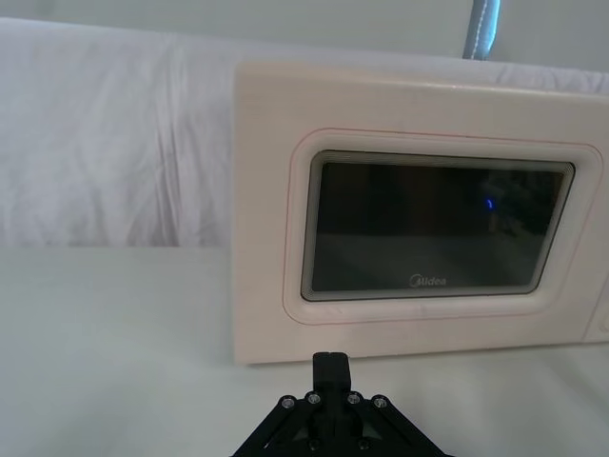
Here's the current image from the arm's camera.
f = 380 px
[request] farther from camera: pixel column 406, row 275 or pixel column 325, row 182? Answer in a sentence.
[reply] Of pixel column 406, row 275 and pixel column 325, row 182, the more remote from the camera is pixel column 406, row 275.
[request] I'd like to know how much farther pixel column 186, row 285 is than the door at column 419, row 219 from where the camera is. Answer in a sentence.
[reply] Behind the door at column 419, row 219, at a greater camera distance, sits pixel column 186, row 285, by 6.5 in.
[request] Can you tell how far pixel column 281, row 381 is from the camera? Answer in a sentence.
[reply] Pixel column 281, row 381 appears at a camera distance of 12.9 in.
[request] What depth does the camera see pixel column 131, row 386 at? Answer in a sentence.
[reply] Along the camera's viewing axis, pixel column 131, row 386 is 12.4 in out.
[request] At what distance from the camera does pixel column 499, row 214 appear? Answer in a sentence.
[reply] Pixel column 499, row 214 appears at a camera distance of 12.5 in.
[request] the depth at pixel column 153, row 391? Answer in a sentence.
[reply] Pixel column 153, row 391 has a depth from the camera of 12.3 in.
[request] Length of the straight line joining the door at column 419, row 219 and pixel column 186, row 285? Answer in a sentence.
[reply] The distance of the door at column 419, row 219 from pixel column 186, row 285 is about 12.0 in.
